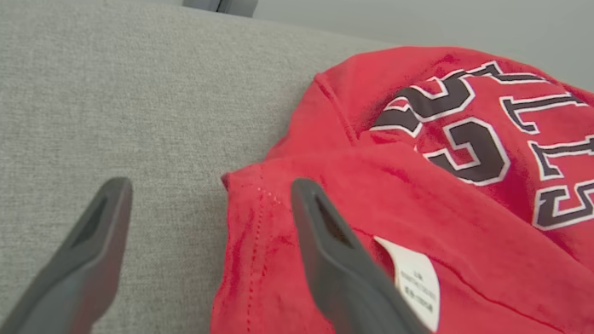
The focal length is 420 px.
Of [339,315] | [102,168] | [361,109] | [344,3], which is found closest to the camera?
[339,315]

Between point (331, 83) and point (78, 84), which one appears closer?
point (78, 84)

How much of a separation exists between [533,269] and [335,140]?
0.11m

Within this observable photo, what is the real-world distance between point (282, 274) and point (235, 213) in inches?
1.04

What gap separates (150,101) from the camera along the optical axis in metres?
0.21

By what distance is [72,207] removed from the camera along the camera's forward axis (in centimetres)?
16.0

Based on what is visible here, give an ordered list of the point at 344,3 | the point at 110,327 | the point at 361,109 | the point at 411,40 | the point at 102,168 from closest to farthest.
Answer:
the point at 110,327, the point at 102,168, the point at 361,109, the point at 344,3, the point at 411,40

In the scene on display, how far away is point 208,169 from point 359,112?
103 mm

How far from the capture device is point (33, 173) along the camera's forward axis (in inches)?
6.33

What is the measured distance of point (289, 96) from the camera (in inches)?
10.37

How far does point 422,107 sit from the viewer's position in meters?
0.28

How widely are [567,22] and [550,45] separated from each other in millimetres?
54

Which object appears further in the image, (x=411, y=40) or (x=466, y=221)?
(x=411, y=40)

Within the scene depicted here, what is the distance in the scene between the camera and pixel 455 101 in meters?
0.28

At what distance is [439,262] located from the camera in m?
0.18

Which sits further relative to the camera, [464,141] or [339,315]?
[464,141]

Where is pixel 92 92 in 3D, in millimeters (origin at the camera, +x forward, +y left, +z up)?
(202, 105, 39)

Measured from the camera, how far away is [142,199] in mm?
176

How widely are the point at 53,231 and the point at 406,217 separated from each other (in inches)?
5.64

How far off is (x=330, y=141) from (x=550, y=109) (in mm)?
168

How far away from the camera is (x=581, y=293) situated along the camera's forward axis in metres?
0.23

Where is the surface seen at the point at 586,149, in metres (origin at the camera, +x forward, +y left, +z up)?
(0.289, -0.180, 0.011)

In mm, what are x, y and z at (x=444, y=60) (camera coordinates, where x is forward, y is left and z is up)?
(302, -99, 73)
